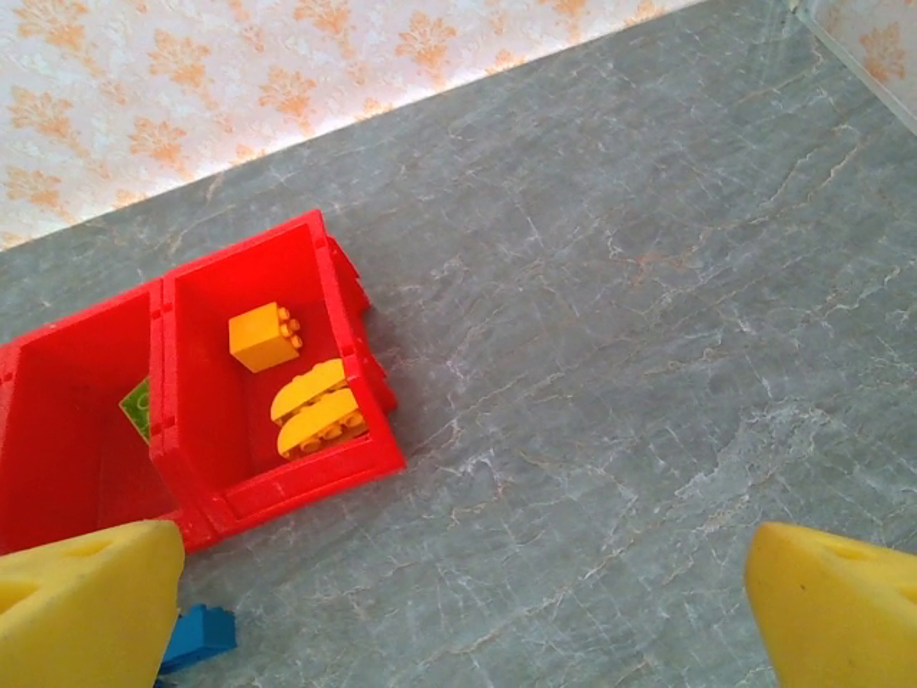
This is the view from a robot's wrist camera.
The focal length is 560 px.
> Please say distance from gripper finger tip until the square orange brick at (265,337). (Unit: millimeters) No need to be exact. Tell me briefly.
The separation between the fingertips and the square orange brick at (265,337) measures 337 mm.
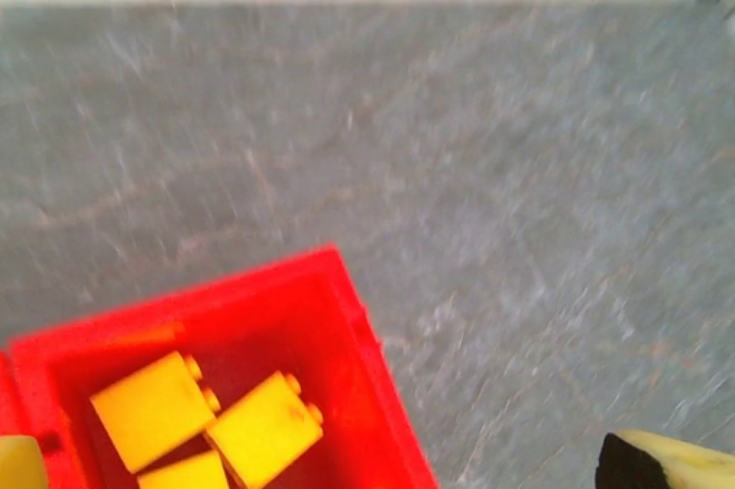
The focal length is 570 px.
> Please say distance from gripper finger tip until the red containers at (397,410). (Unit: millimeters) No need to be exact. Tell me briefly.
The separation between the fingertips and the red containers at (397,410) measures 121 mm.
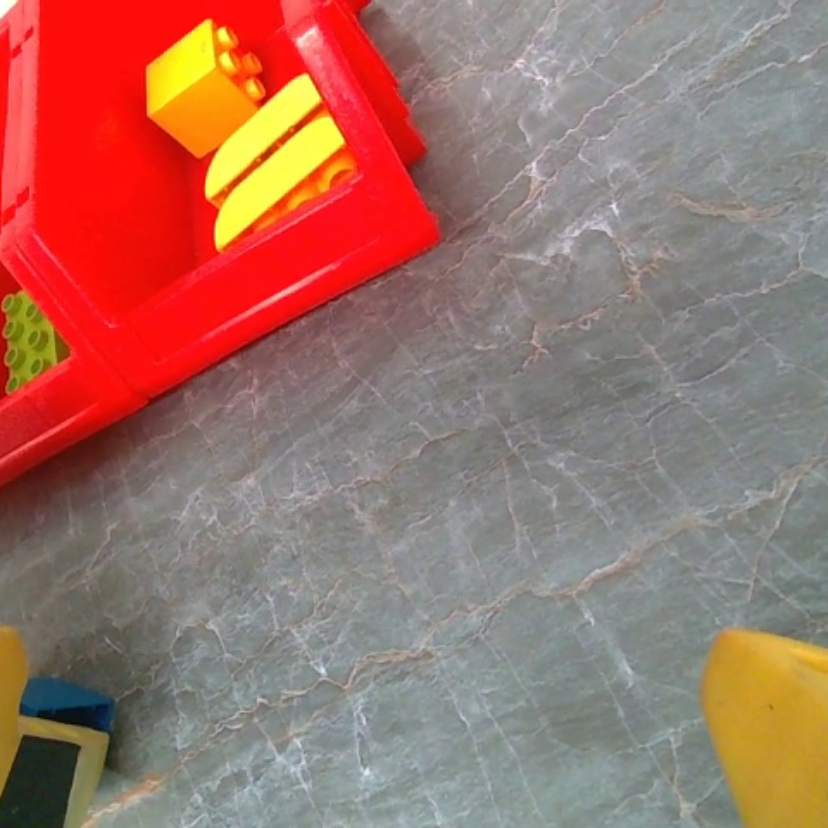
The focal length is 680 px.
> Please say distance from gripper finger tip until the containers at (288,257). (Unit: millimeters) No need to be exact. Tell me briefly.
The separation between the fingertips and the containers at (288,257) measures 141 mm.
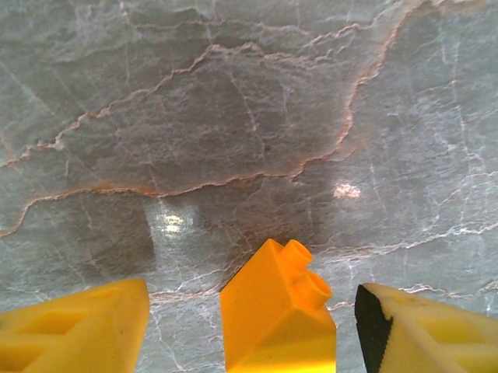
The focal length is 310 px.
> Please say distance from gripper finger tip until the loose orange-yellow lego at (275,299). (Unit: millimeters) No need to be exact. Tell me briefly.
The separation between the fingertips and the loose orange-yellow lego at (275,299) measures 14 mm.
